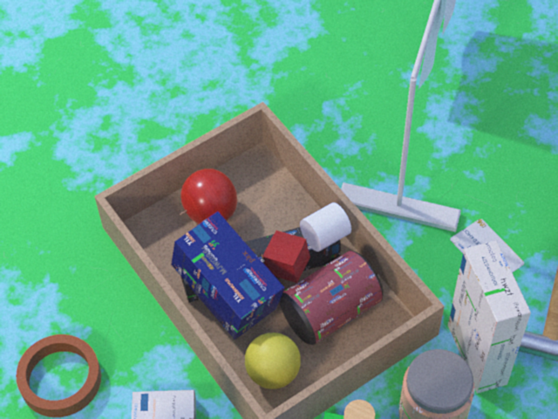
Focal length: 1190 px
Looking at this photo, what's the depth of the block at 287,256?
about 1.43 metres

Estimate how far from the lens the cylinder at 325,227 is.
about 1.46 metres

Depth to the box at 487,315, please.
about 1.30 metres

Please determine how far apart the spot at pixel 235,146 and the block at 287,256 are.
about 0.24 metres

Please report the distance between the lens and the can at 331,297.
about 1.42 metres

